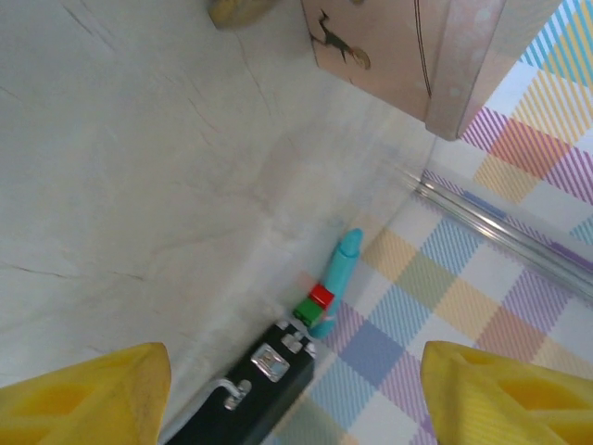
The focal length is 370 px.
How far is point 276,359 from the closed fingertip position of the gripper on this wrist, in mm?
356

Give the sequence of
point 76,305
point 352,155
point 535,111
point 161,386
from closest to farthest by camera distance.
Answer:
point 161,386
point 76,305
point 352,155
point 535,111

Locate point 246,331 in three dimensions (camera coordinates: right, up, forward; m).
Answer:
(-0.049, -0.118, 0.398)

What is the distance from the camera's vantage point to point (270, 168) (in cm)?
23.0

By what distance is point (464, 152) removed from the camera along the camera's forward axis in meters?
0.626

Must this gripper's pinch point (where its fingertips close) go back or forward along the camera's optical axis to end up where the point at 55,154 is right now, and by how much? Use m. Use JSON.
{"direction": "forward", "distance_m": 0.024}

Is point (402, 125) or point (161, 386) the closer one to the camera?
point (161, 386)

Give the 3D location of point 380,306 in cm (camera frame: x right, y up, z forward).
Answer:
(17.2, -15.9, 70.1)

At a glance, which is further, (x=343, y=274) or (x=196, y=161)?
(x=343, y=274)

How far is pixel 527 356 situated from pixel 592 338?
0.113 metres

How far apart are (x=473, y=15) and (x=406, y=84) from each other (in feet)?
0.170

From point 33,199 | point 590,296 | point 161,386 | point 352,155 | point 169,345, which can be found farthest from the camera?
point 590,296

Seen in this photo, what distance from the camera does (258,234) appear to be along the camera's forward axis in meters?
0.273

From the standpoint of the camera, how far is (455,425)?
0.076 metres

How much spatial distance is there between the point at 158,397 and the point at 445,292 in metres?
0.697

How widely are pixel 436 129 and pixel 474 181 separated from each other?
564 millimetres

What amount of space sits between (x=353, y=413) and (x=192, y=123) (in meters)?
0.626

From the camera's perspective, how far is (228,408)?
40.1 centimetres

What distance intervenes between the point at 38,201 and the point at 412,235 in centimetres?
71.3

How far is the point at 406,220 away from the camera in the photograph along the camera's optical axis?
0.764 m

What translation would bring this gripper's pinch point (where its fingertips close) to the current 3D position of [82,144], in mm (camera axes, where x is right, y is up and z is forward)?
(-71, 62, 29)

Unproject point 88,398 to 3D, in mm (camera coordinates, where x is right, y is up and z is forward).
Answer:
(-36, -31, 65)

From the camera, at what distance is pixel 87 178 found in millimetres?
131

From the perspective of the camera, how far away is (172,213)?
18.1cm

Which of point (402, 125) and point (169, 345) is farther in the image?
point (402, 125)

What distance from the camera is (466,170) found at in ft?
2.163

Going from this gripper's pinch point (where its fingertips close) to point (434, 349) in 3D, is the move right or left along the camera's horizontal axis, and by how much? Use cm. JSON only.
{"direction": "right", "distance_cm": 3.3}
